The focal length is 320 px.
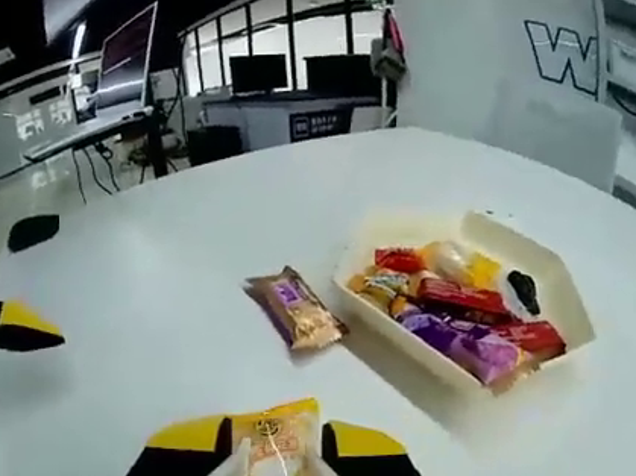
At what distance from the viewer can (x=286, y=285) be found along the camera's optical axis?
0.22m

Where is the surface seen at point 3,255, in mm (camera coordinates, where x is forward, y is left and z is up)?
(303, 462, -8)

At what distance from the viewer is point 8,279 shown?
9.86 inches

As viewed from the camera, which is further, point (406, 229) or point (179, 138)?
point (179, 138)

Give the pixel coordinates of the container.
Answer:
[557, 279]

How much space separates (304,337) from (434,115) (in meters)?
2.46

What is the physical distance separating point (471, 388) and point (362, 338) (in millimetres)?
85

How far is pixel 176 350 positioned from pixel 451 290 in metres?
0.20

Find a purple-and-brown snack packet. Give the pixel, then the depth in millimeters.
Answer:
[295, 308], 205 millimeters

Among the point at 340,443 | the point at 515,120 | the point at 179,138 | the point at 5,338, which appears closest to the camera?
the point at 340,443

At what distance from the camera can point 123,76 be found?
56.5cm

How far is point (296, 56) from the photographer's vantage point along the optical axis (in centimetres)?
363.1

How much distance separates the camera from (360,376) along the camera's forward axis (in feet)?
0.58

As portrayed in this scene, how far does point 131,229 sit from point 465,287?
369 mm

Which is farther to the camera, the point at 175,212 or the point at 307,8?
the point at 307,8

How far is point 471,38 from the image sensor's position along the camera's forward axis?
178.8 cm

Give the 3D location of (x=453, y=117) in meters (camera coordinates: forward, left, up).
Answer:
(2.145, -1.035, 0.921)

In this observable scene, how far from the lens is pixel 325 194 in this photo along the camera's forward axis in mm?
432

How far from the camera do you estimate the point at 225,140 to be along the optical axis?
2384 mm
